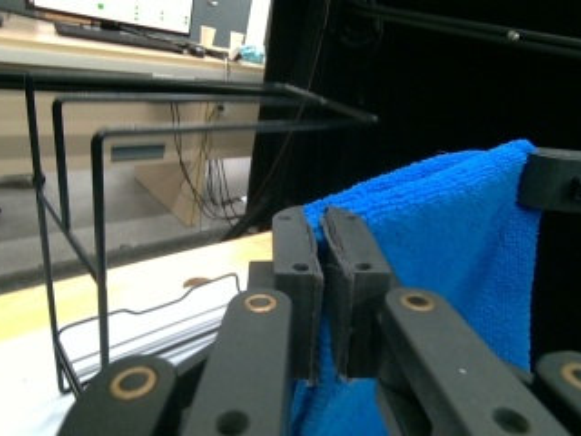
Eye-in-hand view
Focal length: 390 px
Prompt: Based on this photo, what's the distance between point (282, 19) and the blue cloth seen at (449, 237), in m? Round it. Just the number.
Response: 1.33

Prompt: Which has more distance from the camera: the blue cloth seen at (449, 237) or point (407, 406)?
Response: blue cloth seen at (449, 237)

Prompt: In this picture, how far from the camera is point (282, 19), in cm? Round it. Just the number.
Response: 130

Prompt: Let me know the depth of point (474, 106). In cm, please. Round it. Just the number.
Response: 118

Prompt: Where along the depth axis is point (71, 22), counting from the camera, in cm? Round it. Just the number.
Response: 142

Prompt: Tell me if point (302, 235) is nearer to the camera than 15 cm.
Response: Yes

